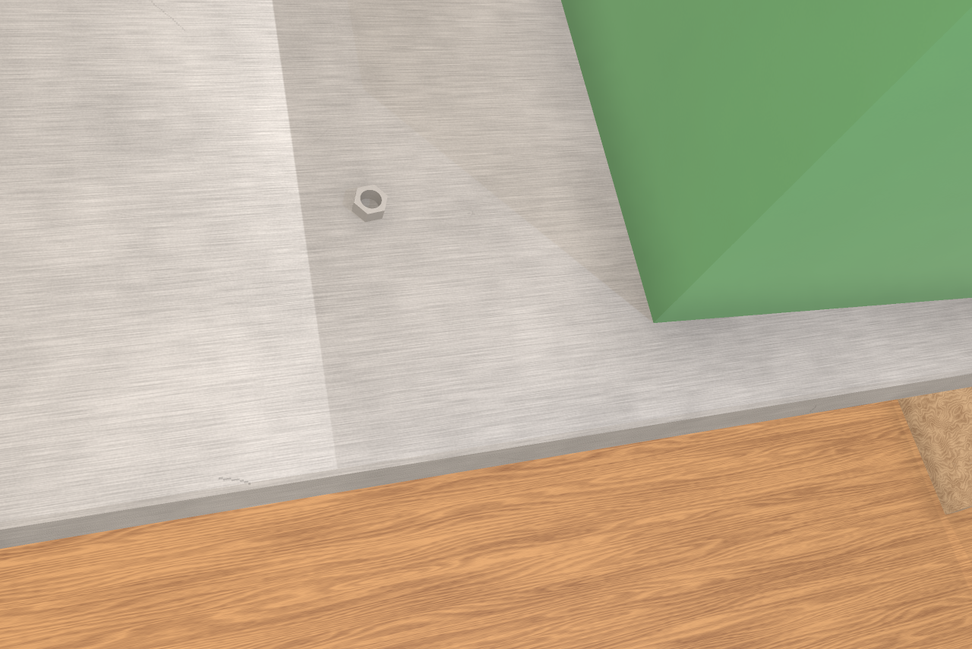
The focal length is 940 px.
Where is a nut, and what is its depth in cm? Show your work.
Pixel: (370, 194)
Edge pixels: (365, 221), (374, 184)
Span in the image = √((374 − 365)² + (221 − 184)²) = 38 px
Actual span ≈ 1.6 cm
Depth = focal length × actual span / span in the image = 940 × 1.6 / 38 = 39.6 cm
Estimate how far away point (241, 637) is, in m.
0.90
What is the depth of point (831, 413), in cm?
119.4
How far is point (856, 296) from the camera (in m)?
0.42
